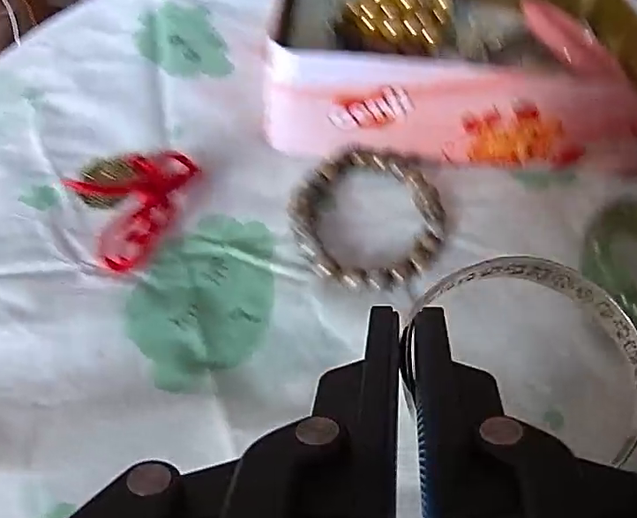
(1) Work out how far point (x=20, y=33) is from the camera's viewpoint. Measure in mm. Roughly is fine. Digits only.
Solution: 979
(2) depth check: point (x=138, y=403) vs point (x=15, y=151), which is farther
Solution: point (x=15, y=151)
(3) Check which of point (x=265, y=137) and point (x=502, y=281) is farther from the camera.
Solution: point (x=265, y=137)
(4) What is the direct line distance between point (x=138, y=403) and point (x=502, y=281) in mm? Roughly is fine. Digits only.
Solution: 126
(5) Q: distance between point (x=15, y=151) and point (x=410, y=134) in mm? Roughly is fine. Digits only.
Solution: 162
